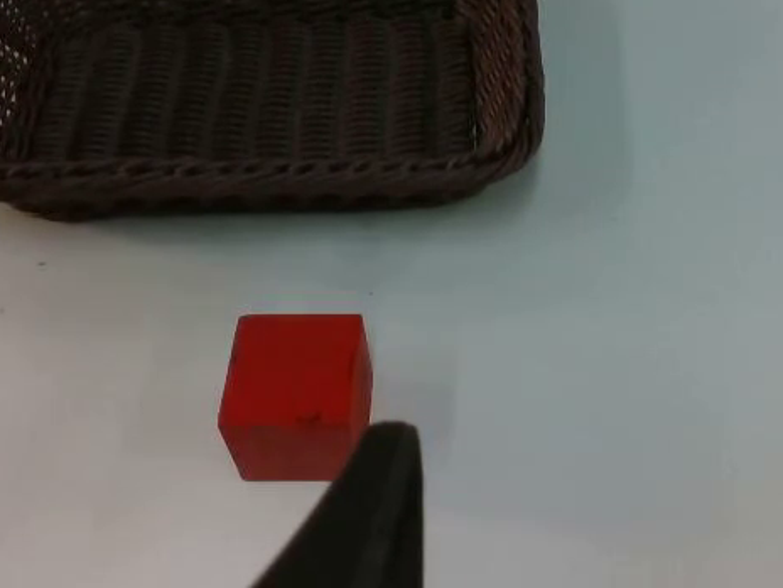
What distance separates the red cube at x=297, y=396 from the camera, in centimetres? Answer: About 38.2 cm from the camera.
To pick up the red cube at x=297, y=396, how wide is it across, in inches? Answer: Somewhere near 2.3 in.
